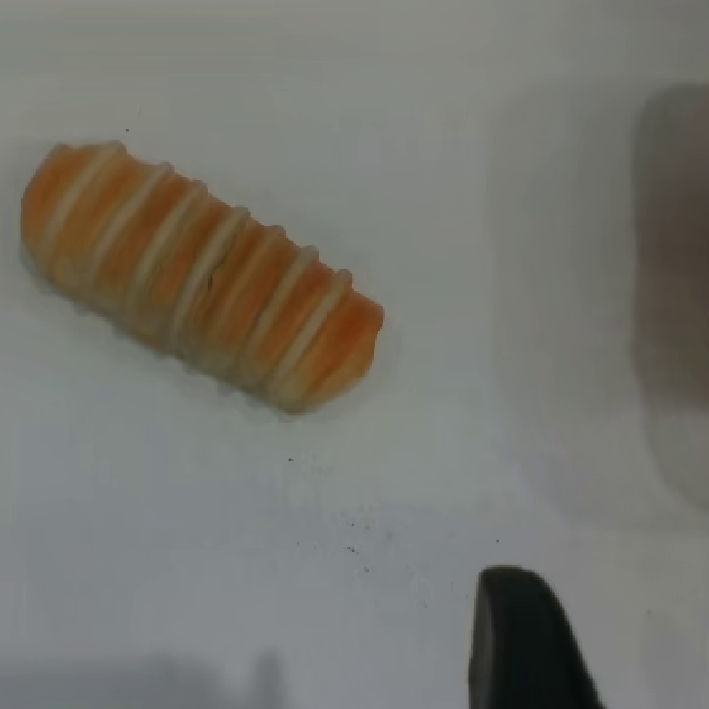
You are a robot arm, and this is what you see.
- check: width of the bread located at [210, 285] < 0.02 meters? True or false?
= False
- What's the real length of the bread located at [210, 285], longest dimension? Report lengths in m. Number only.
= 0.132
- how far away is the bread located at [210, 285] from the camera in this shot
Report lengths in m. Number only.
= 0.341
